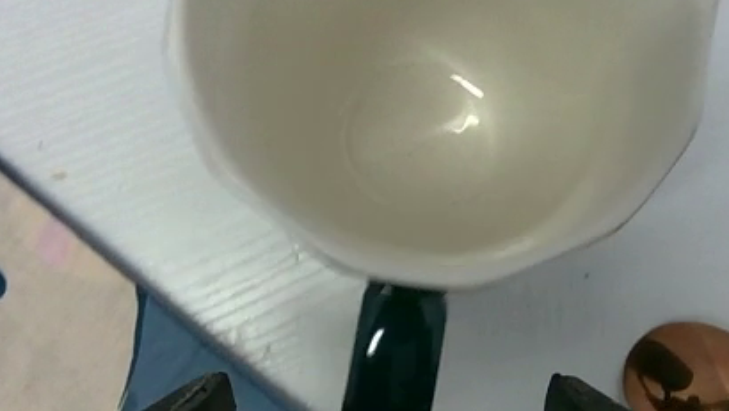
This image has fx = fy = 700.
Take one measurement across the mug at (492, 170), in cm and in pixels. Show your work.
Real size ≈ 6.7 cm
Endpoints: (214, 170), (667, 170)
Size in pixels = 667 - 214 = 453 px
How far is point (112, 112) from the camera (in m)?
0.21
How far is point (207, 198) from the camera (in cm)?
21.3
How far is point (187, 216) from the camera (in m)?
0.21
